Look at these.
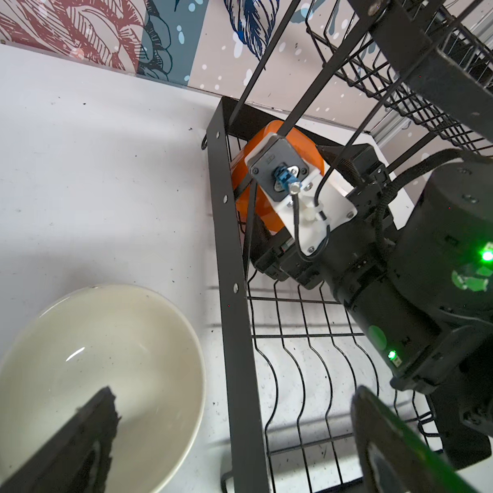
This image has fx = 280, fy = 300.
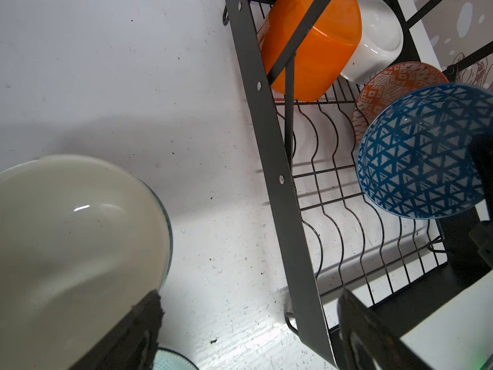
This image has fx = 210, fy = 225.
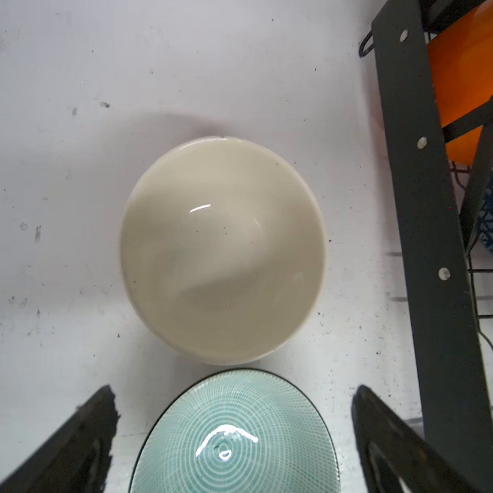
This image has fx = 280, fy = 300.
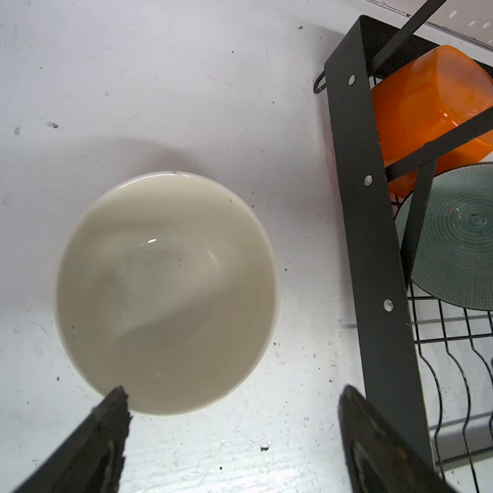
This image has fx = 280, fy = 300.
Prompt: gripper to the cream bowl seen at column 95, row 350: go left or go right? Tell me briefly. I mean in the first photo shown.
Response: Left, judging by the image.

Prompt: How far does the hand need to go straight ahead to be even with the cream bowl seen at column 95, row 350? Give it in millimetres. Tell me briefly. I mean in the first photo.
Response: Around 91 millimetres to go.

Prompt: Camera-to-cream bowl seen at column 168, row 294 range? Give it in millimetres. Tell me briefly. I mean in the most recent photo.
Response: About 201 millimetres from the camera.

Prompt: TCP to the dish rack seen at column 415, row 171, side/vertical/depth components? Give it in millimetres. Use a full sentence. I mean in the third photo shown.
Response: I'd say 149 millimetres to the right, 35 millimetres up and 157 millimetres forward.

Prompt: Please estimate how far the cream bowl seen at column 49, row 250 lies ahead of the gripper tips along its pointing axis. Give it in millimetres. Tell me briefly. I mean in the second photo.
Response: 58 millimetres forward.

